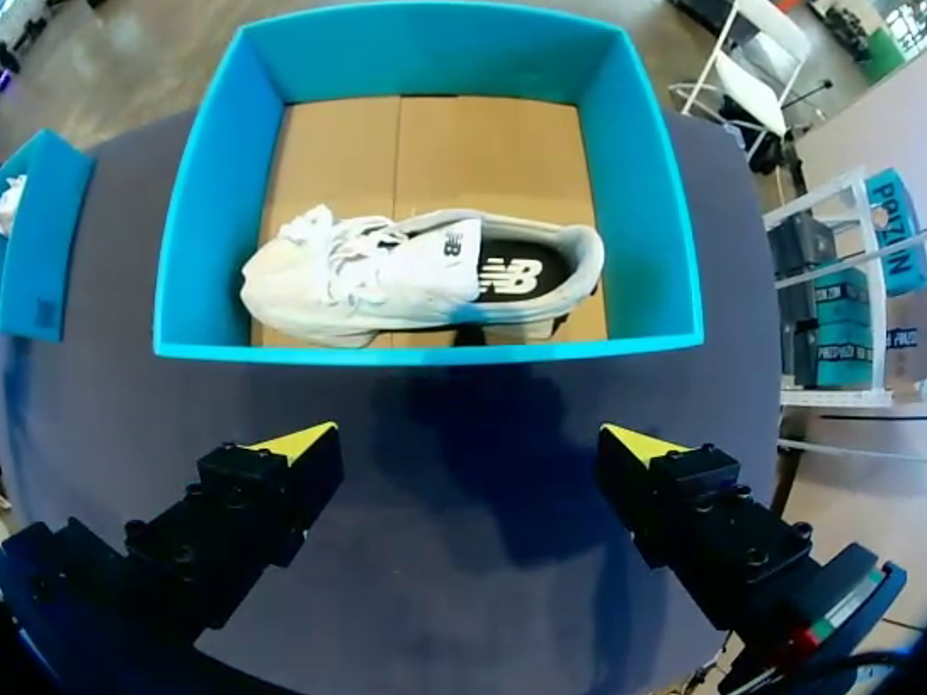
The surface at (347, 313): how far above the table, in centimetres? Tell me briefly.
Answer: Relative to the table, the height of the surface at (347, 313) is 8.1 cm.
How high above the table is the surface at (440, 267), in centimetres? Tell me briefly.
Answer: The surface at (440, 267) is 12.1 cm above the table.
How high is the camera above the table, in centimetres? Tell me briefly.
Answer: The camera is 33.0 cm above the table.
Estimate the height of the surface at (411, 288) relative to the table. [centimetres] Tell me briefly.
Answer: Relative to the table, the height of the surface at (411, 288) is 11.3 cm.
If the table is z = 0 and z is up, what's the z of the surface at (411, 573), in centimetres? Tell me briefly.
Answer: Relative to the table, the height of the surface at (411, 573) is 0.0 cm.
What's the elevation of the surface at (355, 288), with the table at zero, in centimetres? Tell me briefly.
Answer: The surface at (355, 288) is 9.7 cm above the table.
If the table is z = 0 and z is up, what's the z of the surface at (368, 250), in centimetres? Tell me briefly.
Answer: Measured up from the table, the surface at (368, 250) is at 9.3 cm.
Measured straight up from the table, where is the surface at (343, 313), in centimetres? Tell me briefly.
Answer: The surface at (343, 313) is 8.1 cm above the table.
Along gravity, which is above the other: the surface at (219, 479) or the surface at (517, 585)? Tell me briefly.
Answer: The one that's higher is the surface at (219, 479).
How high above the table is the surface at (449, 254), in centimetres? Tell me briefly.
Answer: The surface at (449, 254) is 12.2 cm above the table.
